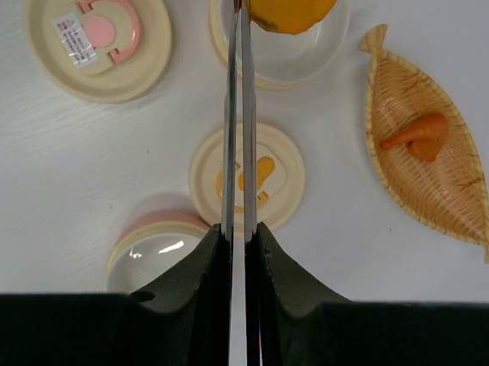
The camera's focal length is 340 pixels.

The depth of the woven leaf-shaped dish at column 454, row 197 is 38.1 centimeters.
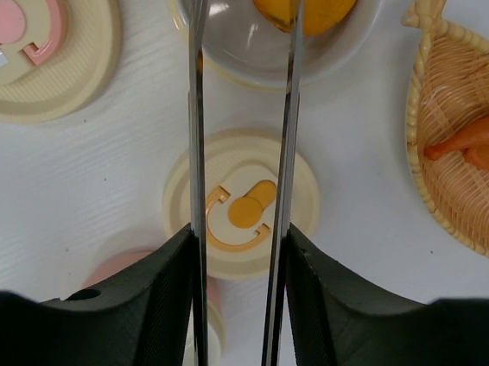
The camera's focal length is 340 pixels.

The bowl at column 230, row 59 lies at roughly 18.7 centimeters from the camera.
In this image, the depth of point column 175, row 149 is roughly 23.7 centimeters.
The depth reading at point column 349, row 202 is 27.3 centimeters.
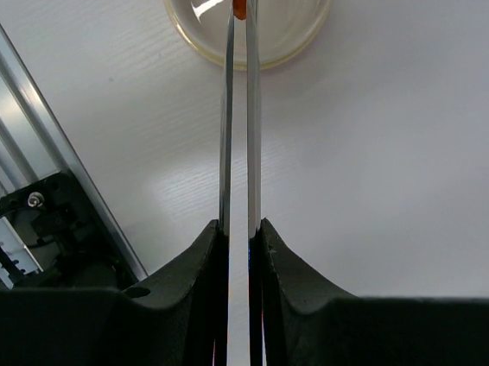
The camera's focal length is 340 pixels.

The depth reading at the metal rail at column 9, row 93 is 27.5 centimeters.
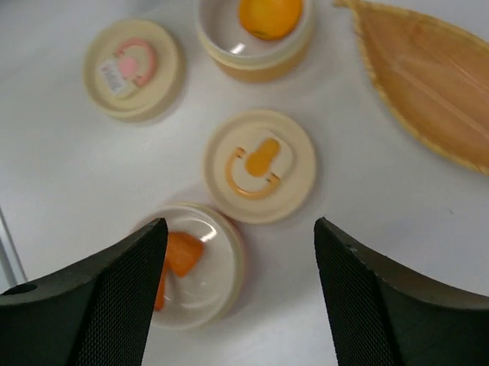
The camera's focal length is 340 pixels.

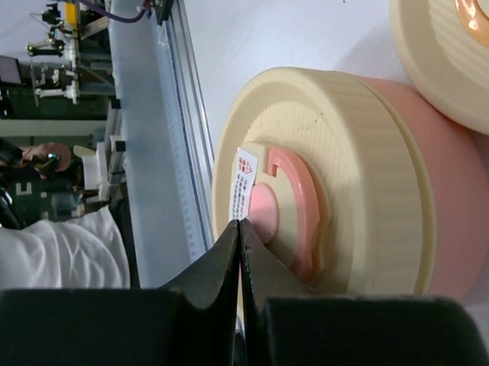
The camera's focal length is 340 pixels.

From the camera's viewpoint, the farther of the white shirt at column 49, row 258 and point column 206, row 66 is the white shirt at column 49, row 258.
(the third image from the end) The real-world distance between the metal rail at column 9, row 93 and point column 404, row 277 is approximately 40.2 centimeters.
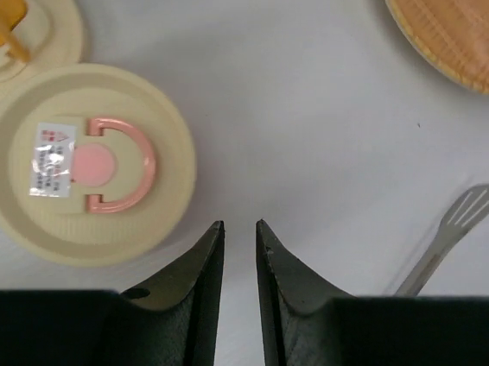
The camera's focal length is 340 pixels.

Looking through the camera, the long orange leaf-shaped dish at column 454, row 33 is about 29.9 centimeters away.
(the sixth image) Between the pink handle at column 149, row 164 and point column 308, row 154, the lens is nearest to the pink handle at column 149, row 164.
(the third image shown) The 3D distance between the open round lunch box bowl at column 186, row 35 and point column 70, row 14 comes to 10.7 centimeters.
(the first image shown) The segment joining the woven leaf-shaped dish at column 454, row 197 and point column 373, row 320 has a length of 41.6 centimeters.
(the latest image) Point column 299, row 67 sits 28.2 centimeters from the camera.
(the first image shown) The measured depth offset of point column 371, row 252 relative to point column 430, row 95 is 6.1 centimeters.
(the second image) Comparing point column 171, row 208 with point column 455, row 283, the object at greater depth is point column 455, row 283.
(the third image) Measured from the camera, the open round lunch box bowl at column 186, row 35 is 22.7 centimeters away.
